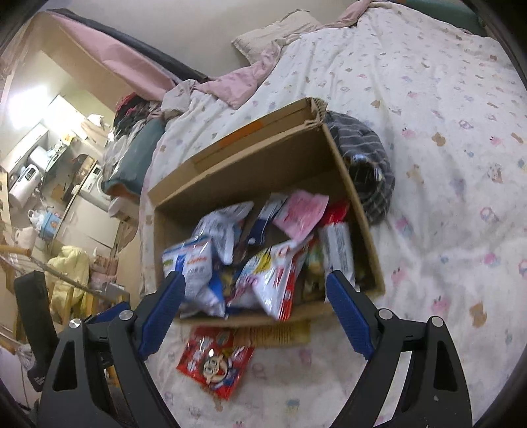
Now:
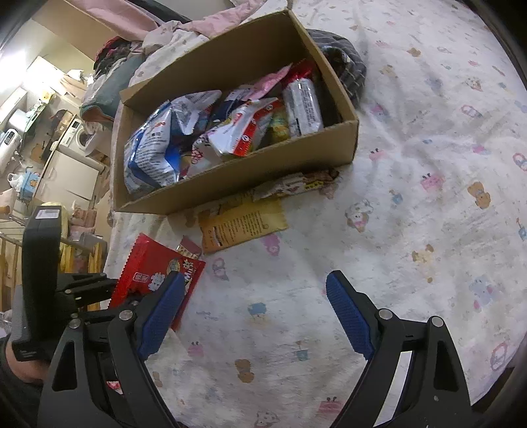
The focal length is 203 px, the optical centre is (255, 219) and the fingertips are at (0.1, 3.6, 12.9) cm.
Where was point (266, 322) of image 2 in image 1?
[299, 413]
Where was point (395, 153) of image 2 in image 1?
[414, 272]
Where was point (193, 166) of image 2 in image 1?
[237, 299]
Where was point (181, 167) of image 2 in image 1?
[224, 294]
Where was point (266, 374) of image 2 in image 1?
out of view
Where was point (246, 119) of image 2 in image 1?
[287, 271]
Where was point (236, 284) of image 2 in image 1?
[274, 384]
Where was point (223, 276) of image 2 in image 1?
[263, 377]
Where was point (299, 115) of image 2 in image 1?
[334, 263]
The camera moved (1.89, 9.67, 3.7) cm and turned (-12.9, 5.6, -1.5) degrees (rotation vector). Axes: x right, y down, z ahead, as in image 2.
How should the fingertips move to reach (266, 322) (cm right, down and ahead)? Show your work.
In image 1: (299, 413)
Lens distortion: too large to triangulate
Depth ≈ 17.2 cm
Right of the camera ≈ 1.0 cm
Down from the camera ≈ 9.6 cm
From the fingertips = (right, down, depth) − fingertips = (1.0, 9.6, 17.2) − (0.1, 3.6, 12.9) = (0.9, 6.0, 4.3) cm
Between the fingers? no
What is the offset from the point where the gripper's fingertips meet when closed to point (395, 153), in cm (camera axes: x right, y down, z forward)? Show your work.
In image 1: (414, 272)
Lens distortion: too large to triangulate
Depth ≈ 17.2 cm
Right of the camera ≈ 15.1 cm
Down from the camera ≈ -7.0 cm
From the fingertips = (right, down, depth) − fingertips = (15.1, -7.0, 17.2) − (0.1, 3.6, 12.9) = (15.0, -10.6, 4.3) cm
Between the fingers? no
